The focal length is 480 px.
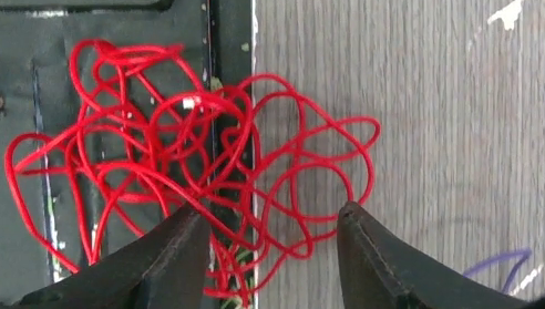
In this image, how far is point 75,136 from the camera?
0.166m

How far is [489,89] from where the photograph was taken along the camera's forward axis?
0.607 ft

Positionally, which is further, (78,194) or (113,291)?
(78,194)

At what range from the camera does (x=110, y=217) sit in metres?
0.178

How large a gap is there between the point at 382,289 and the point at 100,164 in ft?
0.398

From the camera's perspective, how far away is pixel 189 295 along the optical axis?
115mm

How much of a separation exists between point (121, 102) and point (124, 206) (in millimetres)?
39

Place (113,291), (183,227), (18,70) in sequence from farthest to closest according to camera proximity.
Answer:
(18,70) > (183,227) > (113,291)

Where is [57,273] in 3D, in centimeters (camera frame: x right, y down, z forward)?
(-7.9, 4.4, 17.7)

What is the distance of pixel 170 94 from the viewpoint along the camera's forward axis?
0.570ft

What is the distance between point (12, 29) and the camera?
16.4cm

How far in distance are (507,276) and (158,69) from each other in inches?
6.32

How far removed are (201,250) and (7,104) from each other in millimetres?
94

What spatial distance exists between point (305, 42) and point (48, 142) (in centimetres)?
9.8

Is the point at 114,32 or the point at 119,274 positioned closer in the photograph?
the point at 119,274

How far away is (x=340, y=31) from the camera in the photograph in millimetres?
179

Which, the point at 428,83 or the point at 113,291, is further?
the point at 428,83

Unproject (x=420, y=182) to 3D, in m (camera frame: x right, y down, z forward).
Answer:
(0.058, 0.011, 0.187)

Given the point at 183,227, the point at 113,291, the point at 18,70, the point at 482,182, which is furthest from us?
the point at 482,182

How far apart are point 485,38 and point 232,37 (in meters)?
0.098

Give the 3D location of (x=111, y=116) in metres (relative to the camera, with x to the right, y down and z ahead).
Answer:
(-0.056, -0.013, 0.168)

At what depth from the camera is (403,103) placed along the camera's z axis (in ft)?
0.601

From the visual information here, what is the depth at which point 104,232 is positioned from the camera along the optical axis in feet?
0.582
